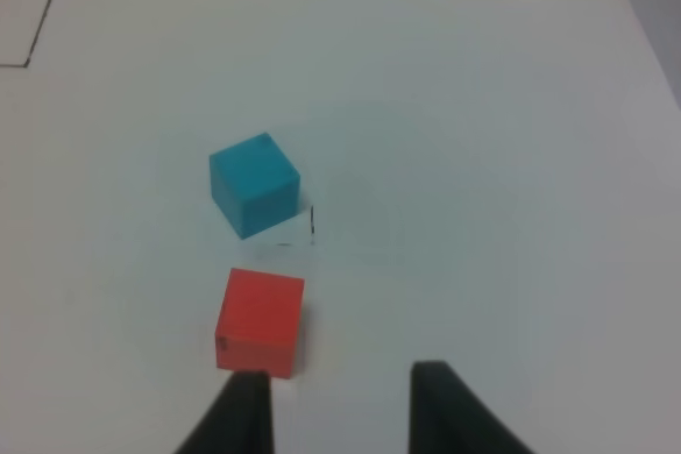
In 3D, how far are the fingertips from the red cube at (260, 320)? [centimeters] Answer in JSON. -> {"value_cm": 24.4}
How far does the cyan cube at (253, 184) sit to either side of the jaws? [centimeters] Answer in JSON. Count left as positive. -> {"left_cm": 2.8}
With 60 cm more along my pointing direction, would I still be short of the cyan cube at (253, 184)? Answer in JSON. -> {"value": false}
